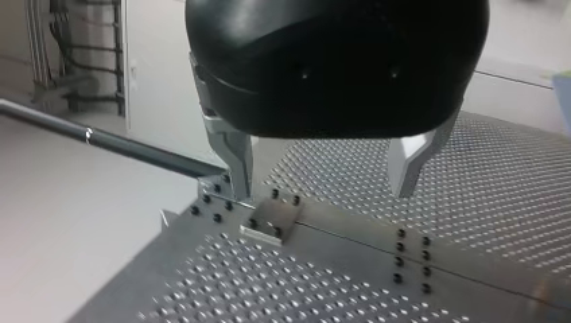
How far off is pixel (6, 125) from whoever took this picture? Close to 204.4 centimetres.
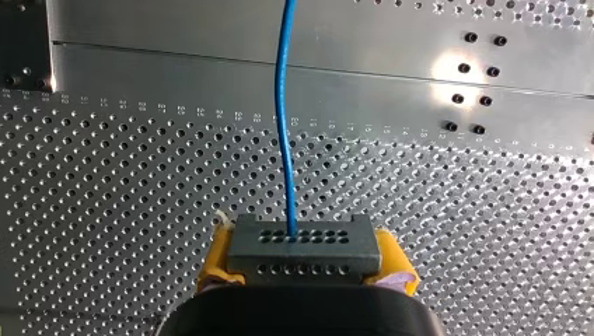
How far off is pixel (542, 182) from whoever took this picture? Close to 47.1 centimetres.
